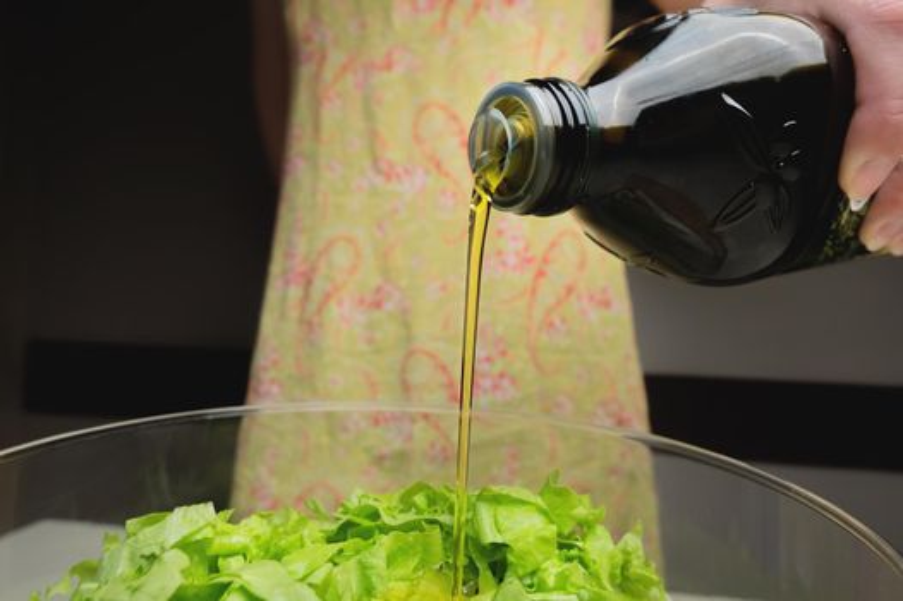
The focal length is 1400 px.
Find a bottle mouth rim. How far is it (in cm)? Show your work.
Pixel: (509, 143)
Edges: (509, 83), (522, 213)
Size in the image = √((522 − 509)² + (213 − 83)²) = 131 px
Actual size ≈ 3.1 cm
Depth = focal length × actual size ÷ size in the image = 1400 × 3.1 ÷ 131 = 33.1 cm
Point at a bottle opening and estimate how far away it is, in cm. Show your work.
Pixel: (503, 146)
Edges: (500, 200), (505, 97)
Size in the image = √((505 − 500)² + (200 − 97)²) = 103 px
Actual size ≈ 2.5 cm
Depth = focal length × actual size ÷ size in the image = 1400 × 2.5 ÷ 103 = 34.0 cm
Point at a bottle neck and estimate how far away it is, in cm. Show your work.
Pixel: (533, 145)
Edges: (529, 213), (538, 79)
Size in the image = √((538 − 529)² + (213 − 79)²) = 134 px
Actual size ≈ 3.2 cm
Depth = focal length × actual size ÷ size in the image = 1400 × 3.2 ÷ 134 = 33.4 cm
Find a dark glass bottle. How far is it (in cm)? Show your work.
Pixel: (689, 146)
Edges: (469, 150), (840, 146)
Size in the image = √((840 − 469)² + (150 − 146)²) = 371 px
Actual size ≈ 9.3 cm
Depth = focal length × actual size ÷ size in the image = 1400 × 9.3 ÷ 371 = 35.1 cm
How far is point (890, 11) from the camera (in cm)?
33.9
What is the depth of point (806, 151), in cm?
35.3
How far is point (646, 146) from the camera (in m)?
0.346
